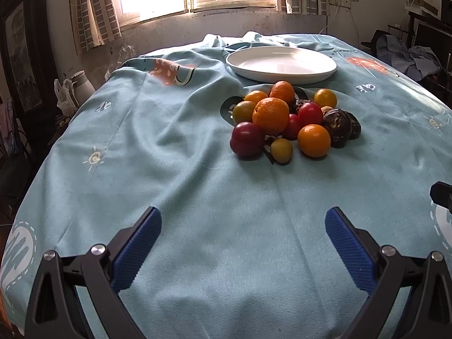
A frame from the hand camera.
Operator: Along the camera's depth axis, is the dark red fruit located at (246, 142) closer or farther than the white plate located at (266, 64)?
Robot: closer
Operator: On screen, must the white plate located at (266, 64) move down or up to reach the dark red fruit located at (246, 142)?
Robot: down
Operator: Based on the image, is the dark red fruit located at (246, 142) less than 7 cm across? True or false?
Robot: true
